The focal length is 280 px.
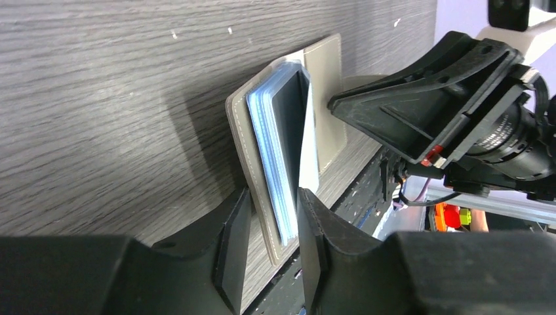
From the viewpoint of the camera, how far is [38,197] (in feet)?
0.304

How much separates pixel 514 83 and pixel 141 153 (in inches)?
9.37

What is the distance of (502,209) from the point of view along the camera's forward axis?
68.0 cm

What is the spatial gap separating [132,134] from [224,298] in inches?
3.04

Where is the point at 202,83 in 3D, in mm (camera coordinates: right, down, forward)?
(-37, -37, 139)

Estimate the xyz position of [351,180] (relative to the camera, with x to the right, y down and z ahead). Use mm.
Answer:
(83, 25, 320)

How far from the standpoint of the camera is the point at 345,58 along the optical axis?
263 mm

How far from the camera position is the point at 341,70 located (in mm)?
249

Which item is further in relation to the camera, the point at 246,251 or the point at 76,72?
the point at 246,251

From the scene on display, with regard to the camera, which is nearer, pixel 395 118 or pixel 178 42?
pixel 178 42

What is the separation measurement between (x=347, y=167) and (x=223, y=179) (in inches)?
7.06

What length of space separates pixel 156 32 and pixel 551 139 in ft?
0.959

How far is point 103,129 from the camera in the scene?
0.106m

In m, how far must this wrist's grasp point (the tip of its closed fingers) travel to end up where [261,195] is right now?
0.008

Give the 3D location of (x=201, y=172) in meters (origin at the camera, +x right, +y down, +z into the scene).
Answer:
(-0.039, 0.007, 0.146)

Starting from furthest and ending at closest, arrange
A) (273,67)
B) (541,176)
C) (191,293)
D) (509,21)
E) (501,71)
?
(541,176) > (509,21) > (501,71) > (273,67) > (191,293)

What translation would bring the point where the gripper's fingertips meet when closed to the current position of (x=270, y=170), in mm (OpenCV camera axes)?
(-1, -12, 1)

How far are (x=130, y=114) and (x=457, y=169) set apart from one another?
1.391ft

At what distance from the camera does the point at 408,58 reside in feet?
1.472

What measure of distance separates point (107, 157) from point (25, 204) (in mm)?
28

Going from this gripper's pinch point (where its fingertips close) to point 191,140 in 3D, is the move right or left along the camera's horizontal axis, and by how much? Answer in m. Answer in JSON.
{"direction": "left", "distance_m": 0.039}

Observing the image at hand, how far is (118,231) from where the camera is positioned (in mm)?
116

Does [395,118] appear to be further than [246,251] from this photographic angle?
Yes

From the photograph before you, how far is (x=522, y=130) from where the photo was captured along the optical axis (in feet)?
0.747

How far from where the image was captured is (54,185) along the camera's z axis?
96 mm

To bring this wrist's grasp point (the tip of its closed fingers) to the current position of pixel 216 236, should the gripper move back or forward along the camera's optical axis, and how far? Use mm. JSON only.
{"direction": "back", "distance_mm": 68}

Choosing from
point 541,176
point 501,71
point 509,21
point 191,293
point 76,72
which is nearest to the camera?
point 191,293
